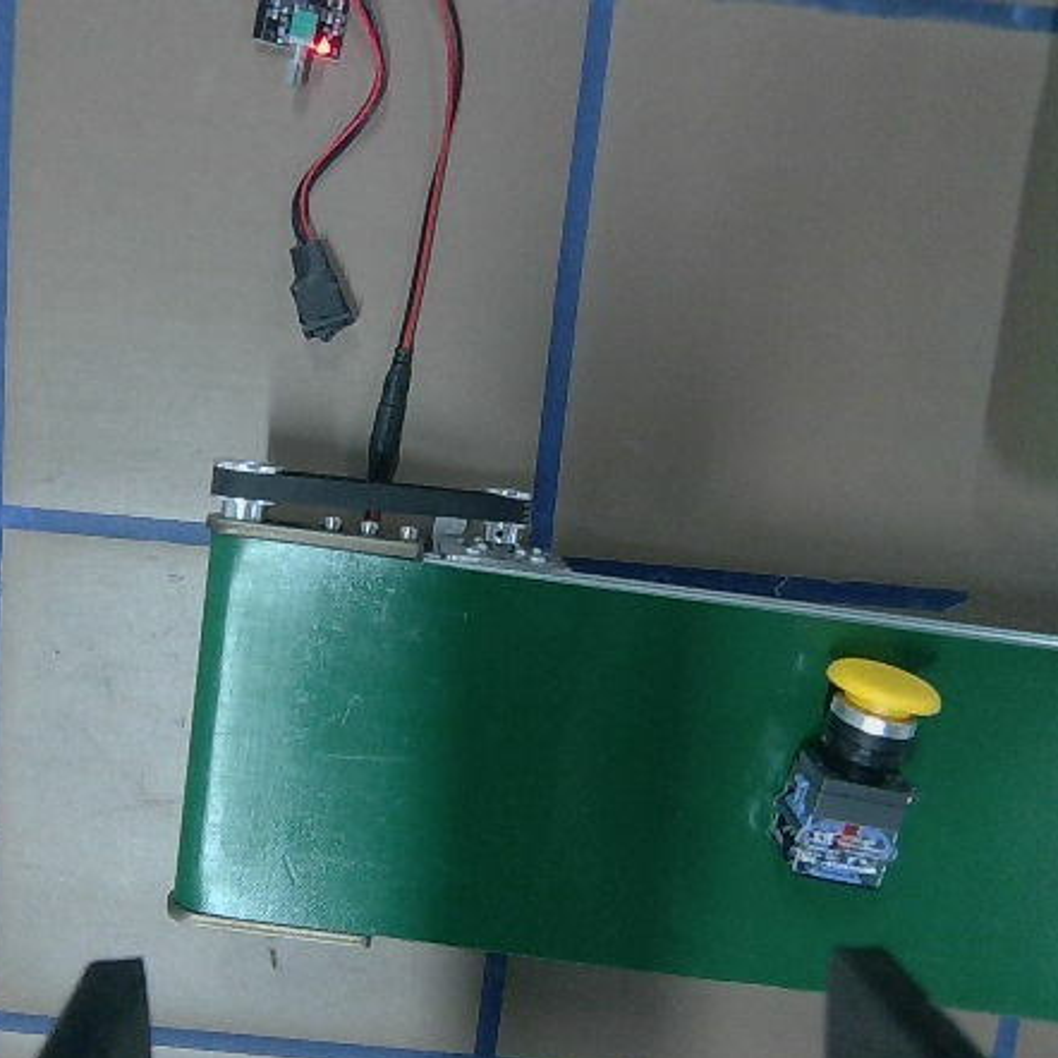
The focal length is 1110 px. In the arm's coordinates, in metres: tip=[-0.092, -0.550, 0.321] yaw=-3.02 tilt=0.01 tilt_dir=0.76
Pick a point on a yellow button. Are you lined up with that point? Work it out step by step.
Yellow button: at (877, 688)
Spot straight below the gripper: (436, 652)
Error right in the picture ≈ 0.156 m
Error up in the picture ≈ -0.012 m
Picture right, in the arm's axes = (cos(yaw), sin(yaw)) = (cos(-3.02), sin(-3.02)) = (-0.993, -0.121)
Picture up, in the arm's axes = (-sin(yaw), cos(yaw)) = (0.121, -0.993)
Move = error right × picture right + error up × picture up = 0.156 × (-0.993, -0.121) + (-0.012) × (0.121, -0.993) = (-0.156, -0.007) m
Goal = tip + move = (-0.092, -0.550) + (-0.156, -0.007) = (-0.248, -0.557) m
Distance to move = √((-0.156)² + (-0.007)²) = 0.156 m
Lined up (within 0.02 m)? 0.156 ≥ 0.02, so no
